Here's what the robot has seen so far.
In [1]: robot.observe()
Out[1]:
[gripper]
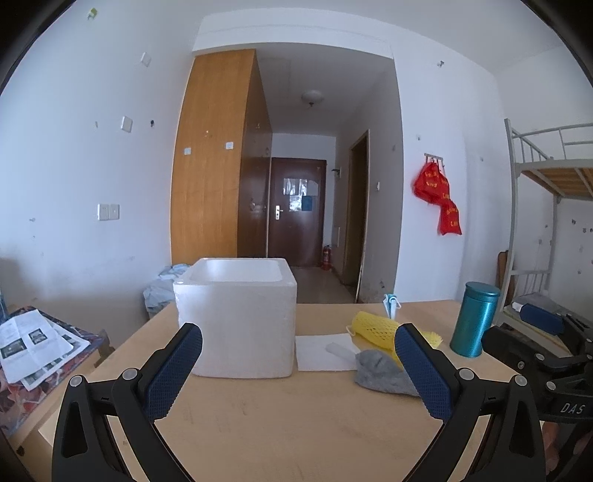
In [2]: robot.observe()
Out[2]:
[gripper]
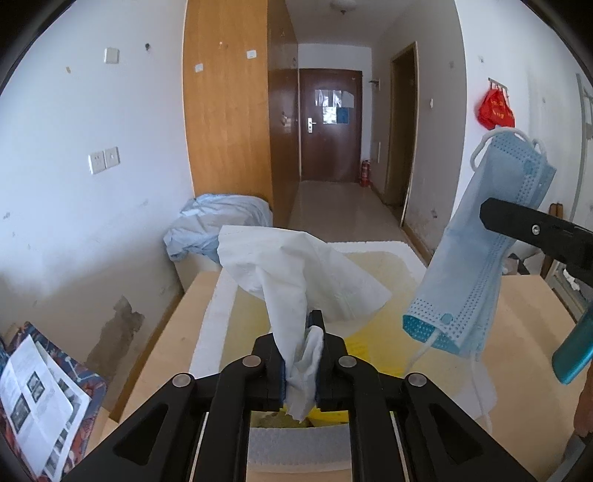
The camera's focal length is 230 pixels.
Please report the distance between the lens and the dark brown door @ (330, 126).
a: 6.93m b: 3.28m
b: 3.28m
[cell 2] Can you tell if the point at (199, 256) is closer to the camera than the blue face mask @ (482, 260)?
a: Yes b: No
b: No
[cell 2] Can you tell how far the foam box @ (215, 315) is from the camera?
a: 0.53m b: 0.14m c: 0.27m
b: 0.14m
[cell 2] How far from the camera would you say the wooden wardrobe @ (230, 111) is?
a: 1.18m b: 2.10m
a: 1.18m
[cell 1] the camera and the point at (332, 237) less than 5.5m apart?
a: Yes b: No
a: Yes
